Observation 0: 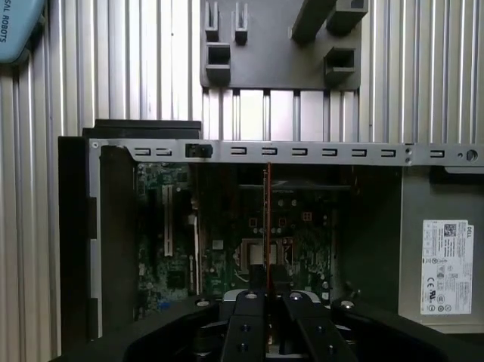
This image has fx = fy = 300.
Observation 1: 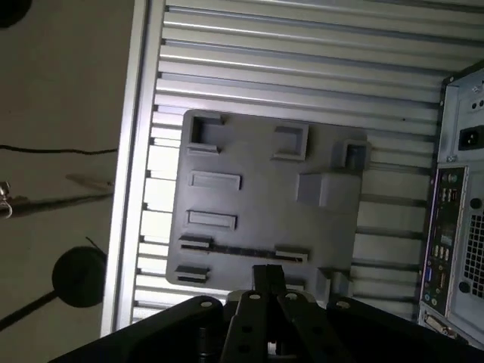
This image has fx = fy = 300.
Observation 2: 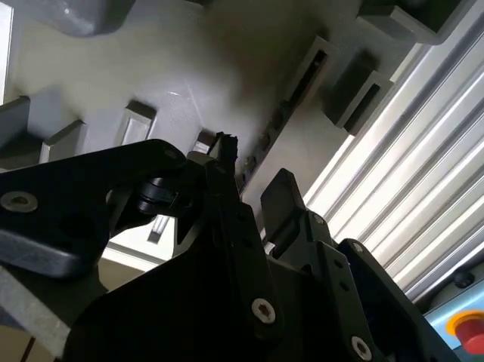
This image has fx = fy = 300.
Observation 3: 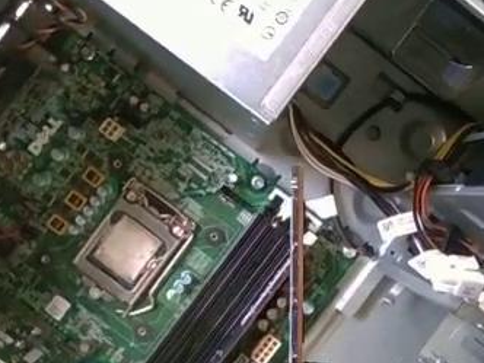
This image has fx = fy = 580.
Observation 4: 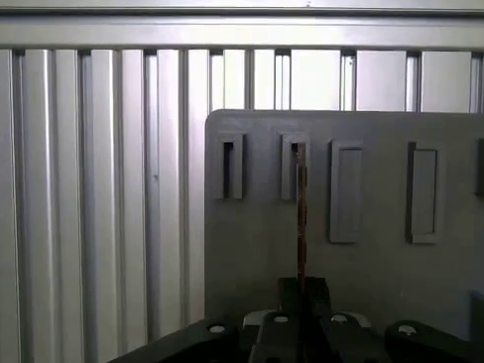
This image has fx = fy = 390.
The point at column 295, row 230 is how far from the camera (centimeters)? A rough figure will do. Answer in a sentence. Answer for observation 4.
Measured from the camera, the point at column 295, row 230 is 23 cm away.

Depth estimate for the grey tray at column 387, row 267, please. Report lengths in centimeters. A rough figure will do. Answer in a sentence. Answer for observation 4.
From the lens, the grey tray at column 387, row 267 is about 23 cm away.

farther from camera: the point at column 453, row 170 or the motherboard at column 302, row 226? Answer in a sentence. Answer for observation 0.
Of the point at column 453, row 170 and the motherboard at column 302, row 226, the one with the larger depth is the motherboard at column 302, row 226.

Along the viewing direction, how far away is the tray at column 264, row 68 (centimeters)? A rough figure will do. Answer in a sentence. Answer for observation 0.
The camera's distance to the tray at column 264, row 68 comes out to 38 cm.

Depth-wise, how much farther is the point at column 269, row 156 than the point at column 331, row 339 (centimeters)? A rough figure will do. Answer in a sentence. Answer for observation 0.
Taking the point at column 331, row 339 as the reference, the point at column 269, row 156 is farther away by 13 cm.

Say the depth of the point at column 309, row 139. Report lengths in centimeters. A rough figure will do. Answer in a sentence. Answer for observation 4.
Looking through the camera, the point at column 309, row 139 is about 22 cm away.

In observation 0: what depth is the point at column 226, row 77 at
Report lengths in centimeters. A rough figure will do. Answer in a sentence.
The distance from the camera to the point at column 226, row 77 is 36 cm.

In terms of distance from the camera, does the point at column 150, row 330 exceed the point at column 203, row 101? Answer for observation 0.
no

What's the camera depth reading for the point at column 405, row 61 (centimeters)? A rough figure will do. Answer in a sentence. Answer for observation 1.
Relative to the camera, the point at column 405, row 61 sits at a depth of 35 cm.

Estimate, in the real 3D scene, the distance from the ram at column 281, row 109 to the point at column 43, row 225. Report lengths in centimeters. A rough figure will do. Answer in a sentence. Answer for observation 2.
The point at column 43, row 225 lies at a distance from the ram at column 281, row 109 of about 14 cm.

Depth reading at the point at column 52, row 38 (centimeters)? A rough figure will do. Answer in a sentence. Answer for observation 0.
Measured from the camera, the point at column 52, row 38 is 37 cm away.

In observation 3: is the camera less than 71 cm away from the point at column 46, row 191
yes

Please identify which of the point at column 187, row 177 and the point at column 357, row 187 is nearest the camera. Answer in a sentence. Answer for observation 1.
Between the point at column 187, row 177 and the point at column 357, row 187, the one closer to the camera is the point at column 357, row 187.

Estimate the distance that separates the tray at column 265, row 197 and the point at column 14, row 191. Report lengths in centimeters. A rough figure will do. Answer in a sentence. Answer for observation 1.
Measured in 3D, the distance from the tray at column 265, row 197 to the point at column 14, row 191 is 122 cm.

